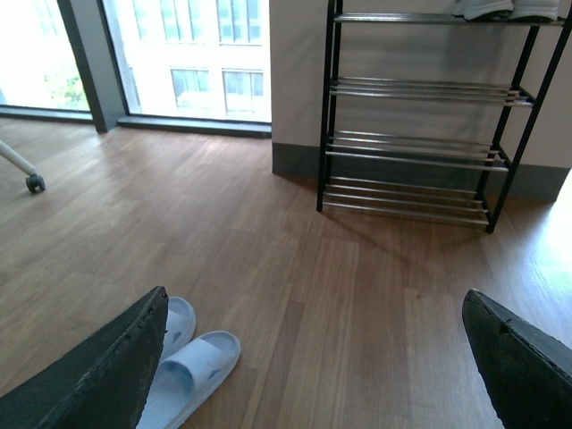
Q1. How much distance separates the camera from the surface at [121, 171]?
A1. The surface at [121, 171] sits about 1339 mm away.

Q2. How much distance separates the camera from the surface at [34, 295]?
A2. The surface at [34, 295] sits about 795 mm away.

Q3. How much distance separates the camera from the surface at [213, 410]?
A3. The surface at [213, 410] sits about 584 mm away.

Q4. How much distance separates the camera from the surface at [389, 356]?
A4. The surface at [389, 356] sits about 664 mm away.

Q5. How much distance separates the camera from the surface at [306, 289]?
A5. The surface at [306, 289] sits about 809 mm away.

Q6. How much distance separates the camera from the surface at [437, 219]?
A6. The surface at [437, 219] sits about 1063 mm away.

